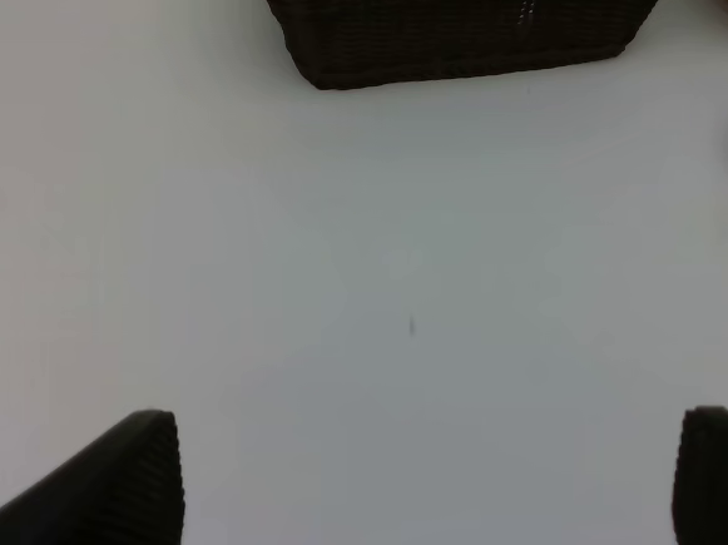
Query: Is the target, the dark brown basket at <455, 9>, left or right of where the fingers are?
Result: Hmm, right.
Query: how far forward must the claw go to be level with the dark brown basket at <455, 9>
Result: 15.7 in along the approach axis.
